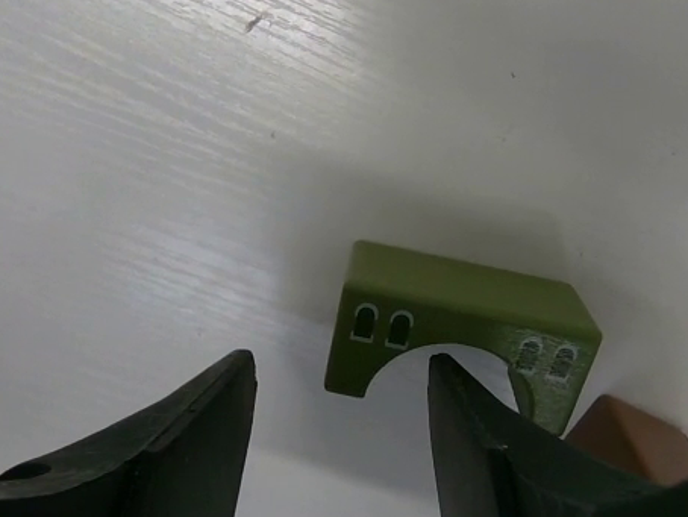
At what distance from the camera does the table at column 91, row 158 appear? Roughly is fine.
16 cm
Which one is more in the foreground, the spot at column 453, row 485 or the brown block at column 640, row 440?
The spot at column 453, row 485
Which is closer to where the photo was taken from, the spot at column 628, row 28 or the spot at column 71, row 343?
The spot at column 628, row 28
The spot at column 470, row 397 vs the spot at column 246, row 197, which is nearer the lens?
The spot at column 470, row 397
Give me the depth of the spot at column 646, row 260. Roughly is fine.
15 cm
Need depth of the spot at column 58, row 97 from the camera. Roughly is fine.
15 cm
Measure the straight-line distance from the brown block at column 640, row 440 to the spot at column 246, row 197. Roughly is fine.
12 cm
